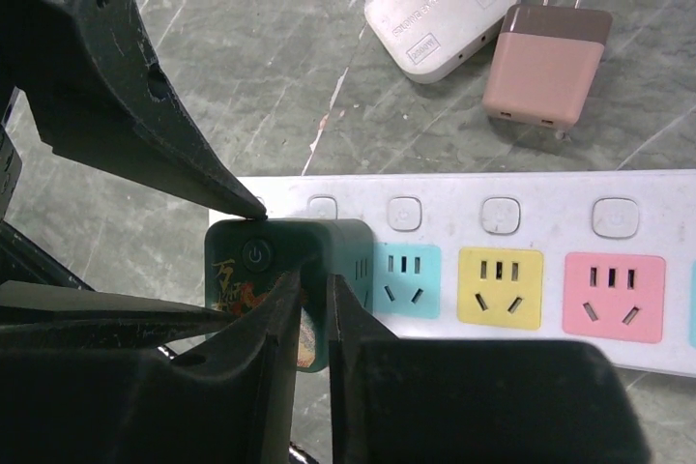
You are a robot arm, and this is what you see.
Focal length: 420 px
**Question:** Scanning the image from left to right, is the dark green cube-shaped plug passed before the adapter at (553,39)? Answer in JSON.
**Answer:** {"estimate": "yes"}

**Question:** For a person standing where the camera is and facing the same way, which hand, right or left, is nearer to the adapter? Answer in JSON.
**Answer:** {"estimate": "right"}

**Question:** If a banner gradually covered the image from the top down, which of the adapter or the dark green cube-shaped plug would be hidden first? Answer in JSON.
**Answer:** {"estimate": "the adapter"}

